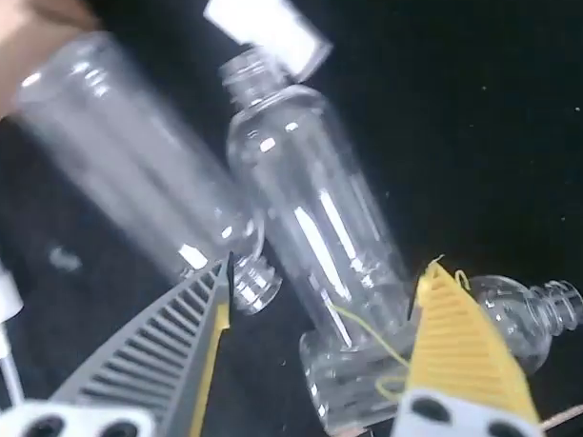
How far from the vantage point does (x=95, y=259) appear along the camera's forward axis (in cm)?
20.1

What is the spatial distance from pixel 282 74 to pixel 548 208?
5.02 inches

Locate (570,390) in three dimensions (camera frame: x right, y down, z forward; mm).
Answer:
(137, 85, 218)

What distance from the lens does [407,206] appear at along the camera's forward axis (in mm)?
192

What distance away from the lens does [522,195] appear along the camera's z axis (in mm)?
190

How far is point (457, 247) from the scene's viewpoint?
7.74 inches

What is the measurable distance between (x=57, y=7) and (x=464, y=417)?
16.5 centimetres

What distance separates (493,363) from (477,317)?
0.016 m

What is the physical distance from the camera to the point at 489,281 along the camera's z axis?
7.69 inches

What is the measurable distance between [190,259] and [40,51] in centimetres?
9.0

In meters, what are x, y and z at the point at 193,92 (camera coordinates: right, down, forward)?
(-0.041, -0.053, 0.182)

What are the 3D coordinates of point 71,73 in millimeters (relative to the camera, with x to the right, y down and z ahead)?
(-77, -51, 150)

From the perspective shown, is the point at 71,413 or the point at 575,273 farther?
the point at 575,273

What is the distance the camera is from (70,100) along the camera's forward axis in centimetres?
15.3

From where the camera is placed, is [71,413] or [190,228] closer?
[71,413]

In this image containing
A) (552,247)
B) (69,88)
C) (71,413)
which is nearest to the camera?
(71,413)

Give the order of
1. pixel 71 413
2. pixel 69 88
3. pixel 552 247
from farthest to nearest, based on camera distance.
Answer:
pixel 552 247 → pixel 69 88 → pixel 71 413

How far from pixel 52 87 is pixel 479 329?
0.154 metres

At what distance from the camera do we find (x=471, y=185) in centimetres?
18.9

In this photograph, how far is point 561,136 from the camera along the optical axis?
18.2 cm

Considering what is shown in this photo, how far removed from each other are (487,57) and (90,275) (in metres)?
0.198

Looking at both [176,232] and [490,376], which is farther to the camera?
[176,232]

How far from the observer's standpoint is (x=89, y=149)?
15.9 cm
